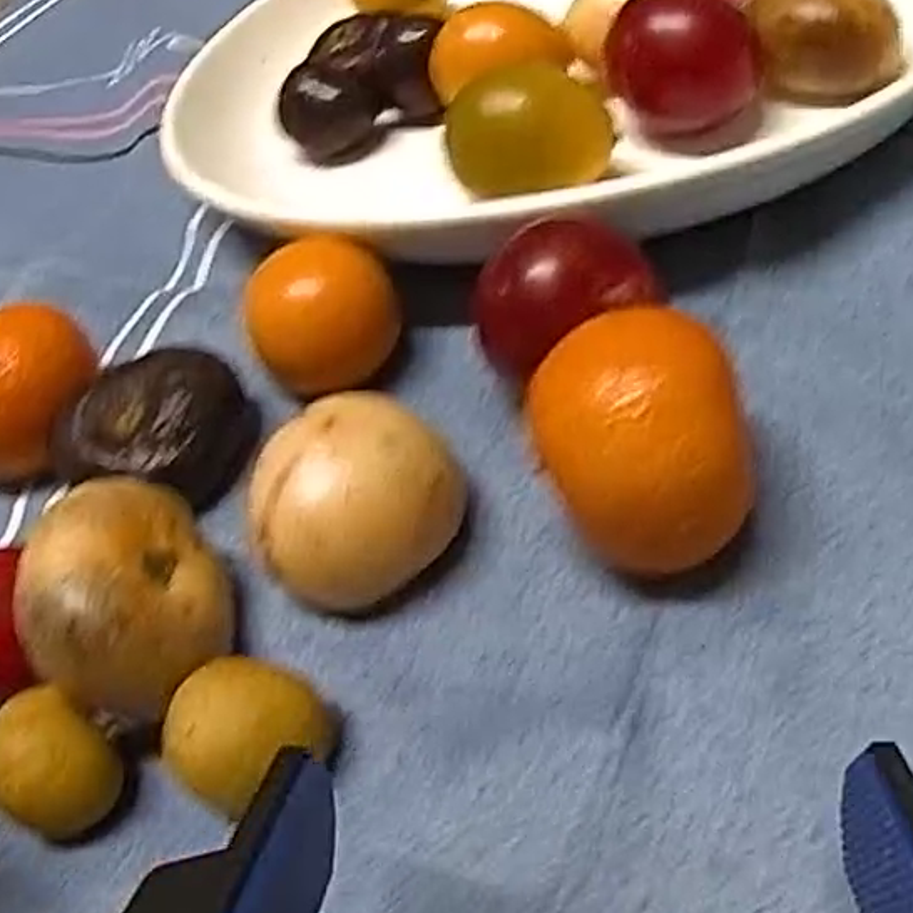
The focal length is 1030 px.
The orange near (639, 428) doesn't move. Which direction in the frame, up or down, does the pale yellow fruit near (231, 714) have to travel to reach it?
Up.
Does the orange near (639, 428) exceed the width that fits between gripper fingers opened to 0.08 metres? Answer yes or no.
No.
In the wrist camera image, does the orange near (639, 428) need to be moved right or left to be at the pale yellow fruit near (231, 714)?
Left.
